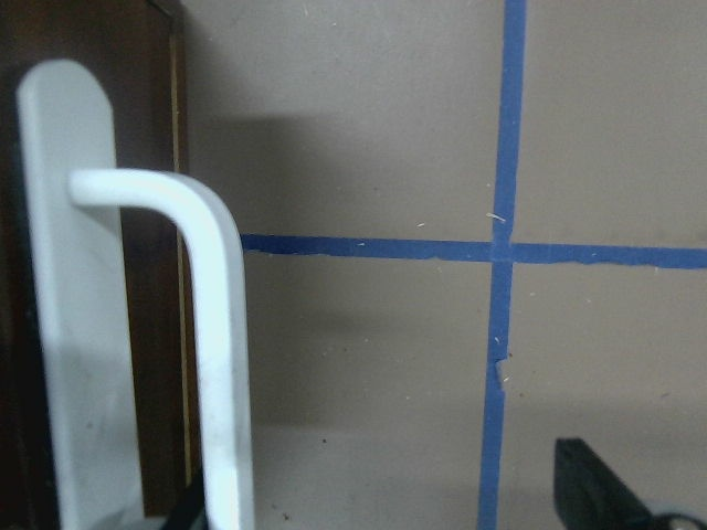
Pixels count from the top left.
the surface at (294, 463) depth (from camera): 28 centimetres.
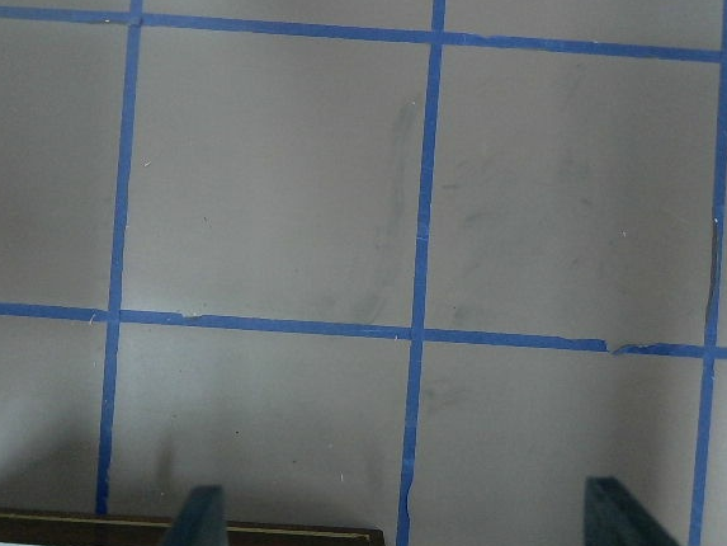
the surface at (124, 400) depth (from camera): 47 centimetres.
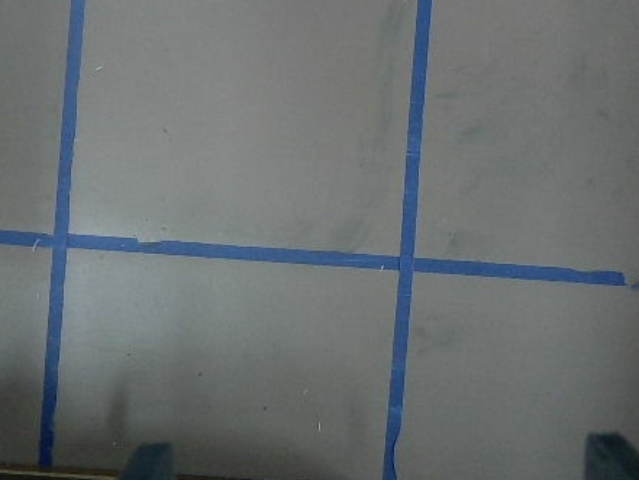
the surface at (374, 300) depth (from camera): 48 centimetres.
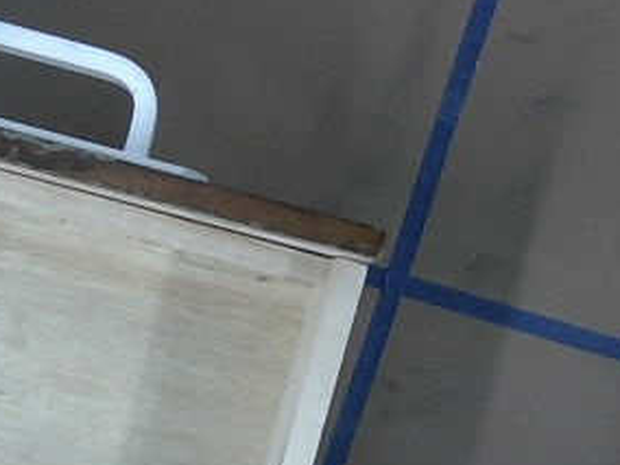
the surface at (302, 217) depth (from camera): 30 centimetres.
